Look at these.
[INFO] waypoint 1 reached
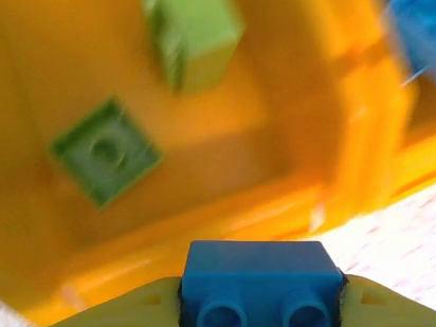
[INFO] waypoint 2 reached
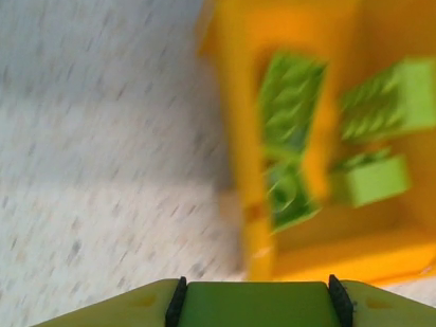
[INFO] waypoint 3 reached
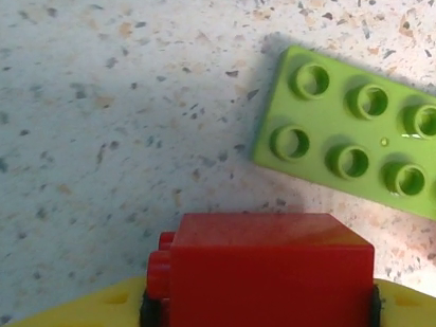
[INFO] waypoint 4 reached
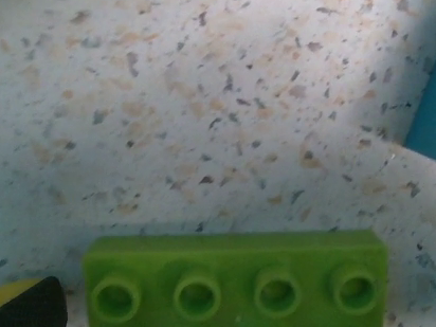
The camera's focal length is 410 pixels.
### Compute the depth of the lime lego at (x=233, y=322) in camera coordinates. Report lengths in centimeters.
8.6 centimetres

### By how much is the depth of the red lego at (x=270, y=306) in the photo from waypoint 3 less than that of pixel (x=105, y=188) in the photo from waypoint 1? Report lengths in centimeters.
8.8 centimetres

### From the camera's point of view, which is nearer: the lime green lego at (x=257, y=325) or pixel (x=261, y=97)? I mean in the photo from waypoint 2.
the lime green lego at (x=257, y=325)

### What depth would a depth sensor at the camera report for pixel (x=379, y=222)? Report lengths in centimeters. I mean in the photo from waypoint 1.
19.7 centimetres

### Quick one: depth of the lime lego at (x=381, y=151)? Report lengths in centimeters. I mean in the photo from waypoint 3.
10.3 centimetres

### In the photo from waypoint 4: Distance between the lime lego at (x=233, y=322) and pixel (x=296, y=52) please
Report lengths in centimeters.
5.8 centimetres

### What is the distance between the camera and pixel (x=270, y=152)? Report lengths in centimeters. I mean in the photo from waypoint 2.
20.9 centimetres

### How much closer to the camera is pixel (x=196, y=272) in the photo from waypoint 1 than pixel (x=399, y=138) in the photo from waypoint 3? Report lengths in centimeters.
2.3 centimetres

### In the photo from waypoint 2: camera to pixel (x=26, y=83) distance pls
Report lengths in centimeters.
22.2 centimetres

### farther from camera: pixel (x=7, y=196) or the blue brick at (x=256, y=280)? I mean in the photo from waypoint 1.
pixel (x=7, y=196)

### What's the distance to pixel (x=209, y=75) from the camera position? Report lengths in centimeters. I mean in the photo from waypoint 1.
16.1 centimetres

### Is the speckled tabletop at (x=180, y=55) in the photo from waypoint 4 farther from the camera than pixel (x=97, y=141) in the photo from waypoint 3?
nope

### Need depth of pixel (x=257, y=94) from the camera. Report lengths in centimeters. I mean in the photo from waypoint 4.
8.8 centimetres

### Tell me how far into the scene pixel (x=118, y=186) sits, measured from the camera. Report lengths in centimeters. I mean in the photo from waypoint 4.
9.3 centimetres

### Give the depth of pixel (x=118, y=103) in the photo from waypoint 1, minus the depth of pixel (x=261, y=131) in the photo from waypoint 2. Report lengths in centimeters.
-4.9 centimetres

